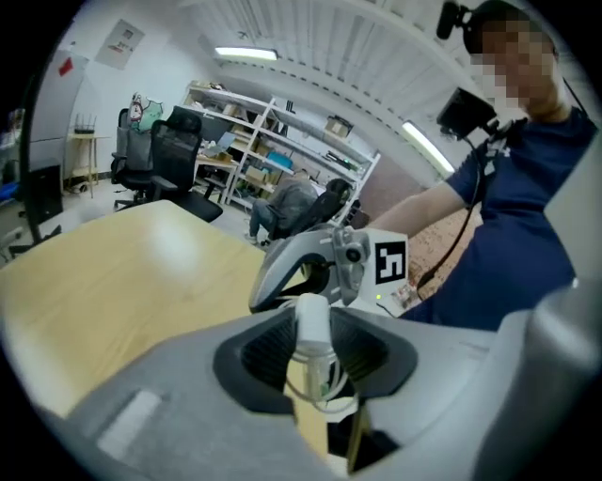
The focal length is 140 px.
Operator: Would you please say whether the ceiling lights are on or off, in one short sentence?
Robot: The ceiling lights are on.
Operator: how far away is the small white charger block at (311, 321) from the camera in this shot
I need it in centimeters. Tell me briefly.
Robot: Maybe 10 centimetres.
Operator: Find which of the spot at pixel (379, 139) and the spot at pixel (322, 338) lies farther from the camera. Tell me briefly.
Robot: The spot at pixel (379, 139) is deeper.
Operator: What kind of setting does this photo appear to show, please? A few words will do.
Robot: An indoor workshop or office
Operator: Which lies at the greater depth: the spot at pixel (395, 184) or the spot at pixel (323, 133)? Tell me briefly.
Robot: The spot at pixel (395, 184).
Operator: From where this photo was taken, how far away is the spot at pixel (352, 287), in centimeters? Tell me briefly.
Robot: Maybe 16 centimetres.
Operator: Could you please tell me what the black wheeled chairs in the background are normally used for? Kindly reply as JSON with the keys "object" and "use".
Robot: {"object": "office chair", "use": "sitting on, usually while working at a desk"}
